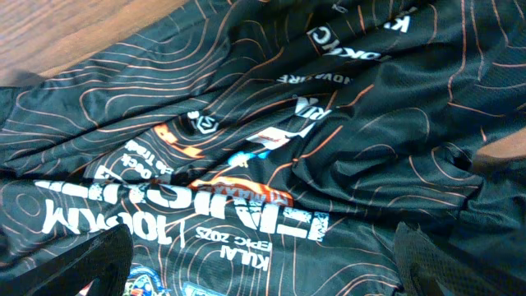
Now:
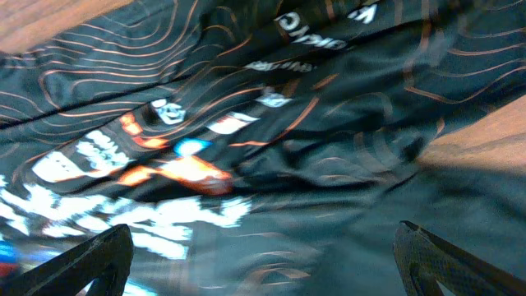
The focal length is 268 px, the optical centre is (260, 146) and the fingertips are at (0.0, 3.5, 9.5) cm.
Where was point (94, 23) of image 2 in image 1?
[128, 41]
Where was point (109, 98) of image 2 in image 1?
[143, 111]
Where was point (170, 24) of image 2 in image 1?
[201, 38]
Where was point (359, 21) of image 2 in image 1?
[393, 33]
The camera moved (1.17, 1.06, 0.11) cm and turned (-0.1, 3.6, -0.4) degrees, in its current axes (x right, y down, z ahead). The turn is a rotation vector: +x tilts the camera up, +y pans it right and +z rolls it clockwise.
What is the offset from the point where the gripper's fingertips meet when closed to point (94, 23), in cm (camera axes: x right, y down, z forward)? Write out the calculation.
In image 1: (128, 41)
Lens distortion: small, but the point shifts too little to triangulate reliably
Estimated depth: about 23.2 cm
Right of the camera: about -14.6 cm
Down from the camera: about -10.8 cm
From the fingertips = (right, down, depth) - fingertips = (-14.6, -10.8, 23.2) - (0.0, 3.5, 9.5) = (-14.6, -14.3, 13.7) cm
Between the fingers? no
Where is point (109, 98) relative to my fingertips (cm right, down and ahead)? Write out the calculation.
In image 1: (143, 111)
Lens distortion: small
Corrected for the turn = (143, 111) rotated by (0.1, -3.6, 0.4) degrees = (123, 109)
Disparity in x = 123 - 109 = 14 px
Pixels from centre = 123 - 260 = -137 px
Depth = (focal length * move right - pixels from centre * move ahead) / disparity = (268 * 1.17 - (-137) * 0.11) / 14 = (313.56 - (-15.07)) / 14 = 328.63 / 14 = 23.5 cm
Right of the camera: about -13.4 cm
Down from the camera: about -4.3 cm
From the fingertips = (right, down, depth) - fingertips = (-13.4, -4.3, 23.5) - (0.0, 3.5, 9.5) = (-13.4, -7.8, 14.0) cm
Between the fingers? no
